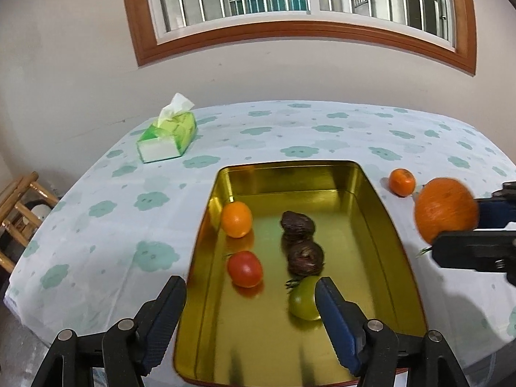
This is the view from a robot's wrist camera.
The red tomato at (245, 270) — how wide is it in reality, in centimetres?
3 centimetres
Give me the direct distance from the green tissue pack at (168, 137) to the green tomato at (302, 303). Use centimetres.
37 centimetres
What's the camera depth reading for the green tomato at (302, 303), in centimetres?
16 centimetres
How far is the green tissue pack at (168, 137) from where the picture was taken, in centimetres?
39 centimetres
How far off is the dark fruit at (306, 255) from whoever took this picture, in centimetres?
20 centimetres
